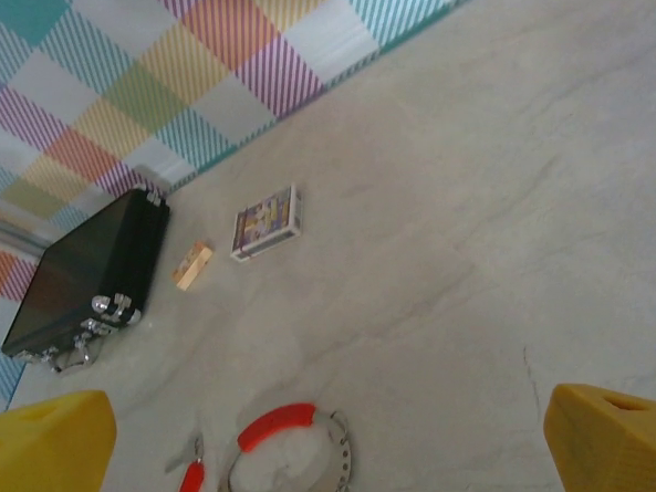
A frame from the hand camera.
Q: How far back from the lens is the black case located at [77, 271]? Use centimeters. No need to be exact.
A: Roughly 61 cm.
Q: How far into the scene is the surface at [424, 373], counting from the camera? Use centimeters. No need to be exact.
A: It's roughly 29 cm from the lens.
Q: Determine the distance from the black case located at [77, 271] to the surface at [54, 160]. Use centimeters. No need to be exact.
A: I'd say 22 cm.
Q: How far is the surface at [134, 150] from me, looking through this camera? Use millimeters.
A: It's roughly 685 mm from the lens.
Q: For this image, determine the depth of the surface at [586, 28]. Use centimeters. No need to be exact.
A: Roughly 35 cm.
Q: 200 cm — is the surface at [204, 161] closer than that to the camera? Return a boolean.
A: True
